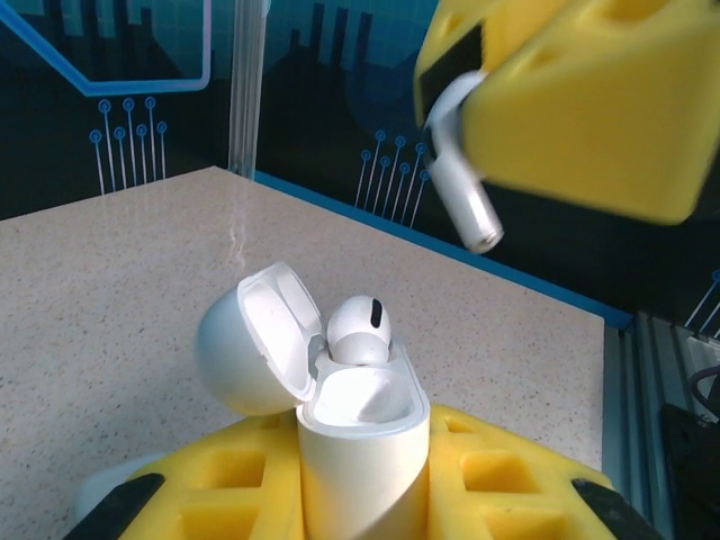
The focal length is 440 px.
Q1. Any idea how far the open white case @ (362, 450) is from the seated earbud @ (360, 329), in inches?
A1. Roughly 1.0 inches.

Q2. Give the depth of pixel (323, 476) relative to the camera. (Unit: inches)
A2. Roughly 2.5 inches.

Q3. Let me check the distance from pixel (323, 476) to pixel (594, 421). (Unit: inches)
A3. Roughly 17.3 inches.

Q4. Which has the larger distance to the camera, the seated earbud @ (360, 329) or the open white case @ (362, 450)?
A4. The seated earbud.

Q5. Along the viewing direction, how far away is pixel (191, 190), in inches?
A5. Roughly 27.8 inches.

